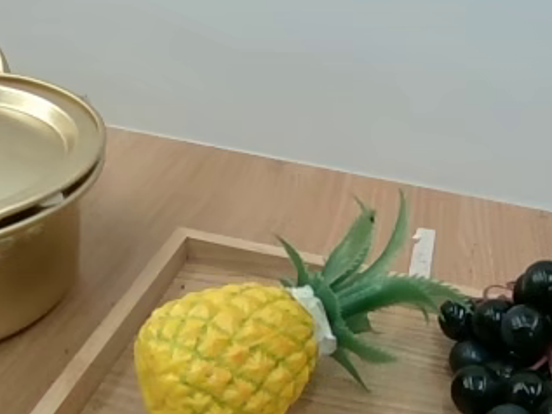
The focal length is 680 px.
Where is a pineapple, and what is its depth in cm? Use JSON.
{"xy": [227, 355], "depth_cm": 22.8}
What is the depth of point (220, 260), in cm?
35.3
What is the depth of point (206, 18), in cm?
43.7
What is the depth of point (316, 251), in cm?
39.7
